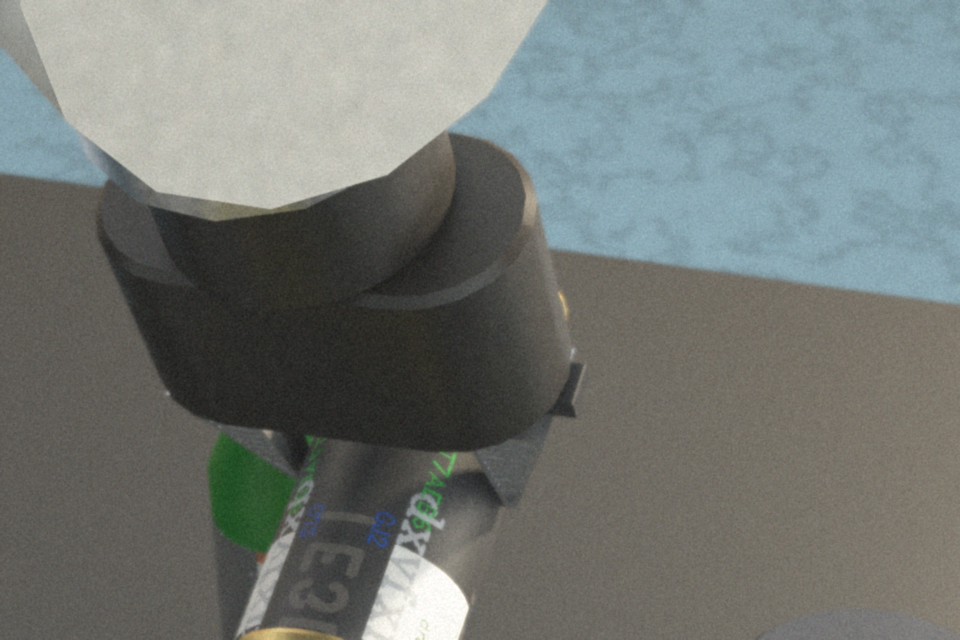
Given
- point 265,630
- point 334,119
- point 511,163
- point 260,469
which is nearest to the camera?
point 334,119

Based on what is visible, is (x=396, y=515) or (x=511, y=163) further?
(x=396, y=515)

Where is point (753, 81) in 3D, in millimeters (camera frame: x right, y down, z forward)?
(305, -266, 2859)

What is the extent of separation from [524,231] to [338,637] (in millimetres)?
113

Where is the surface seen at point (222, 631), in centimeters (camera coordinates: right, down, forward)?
(-8.1, 9.8, 80.6)

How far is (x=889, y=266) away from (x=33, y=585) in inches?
68.38

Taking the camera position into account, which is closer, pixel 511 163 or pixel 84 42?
pixel 84 42

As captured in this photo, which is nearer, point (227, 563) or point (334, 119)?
point (334, 119)

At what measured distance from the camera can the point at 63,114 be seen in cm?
44.5

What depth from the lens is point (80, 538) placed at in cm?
92.2

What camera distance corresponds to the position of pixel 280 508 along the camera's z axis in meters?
0.758

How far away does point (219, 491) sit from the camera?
2.518 feet

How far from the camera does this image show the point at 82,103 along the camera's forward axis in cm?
44.6

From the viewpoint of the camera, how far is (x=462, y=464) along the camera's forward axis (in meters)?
0.643

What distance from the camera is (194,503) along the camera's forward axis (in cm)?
93.8

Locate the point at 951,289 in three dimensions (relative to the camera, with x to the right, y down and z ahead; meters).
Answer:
(0.460, -0.030, 2.501)

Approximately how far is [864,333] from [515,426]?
0.455 meters

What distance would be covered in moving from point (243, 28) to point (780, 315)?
0.608m

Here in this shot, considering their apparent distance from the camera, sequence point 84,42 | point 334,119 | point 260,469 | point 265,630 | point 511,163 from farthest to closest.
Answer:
1. point 260,469
2. point 265,630
3. point 511,163
4. point 334,119
5. point 84,42

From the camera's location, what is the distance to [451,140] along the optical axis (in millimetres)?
584

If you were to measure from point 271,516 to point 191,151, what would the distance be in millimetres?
311

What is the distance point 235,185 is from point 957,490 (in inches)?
20.71

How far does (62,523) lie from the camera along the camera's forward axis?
36.59 inches
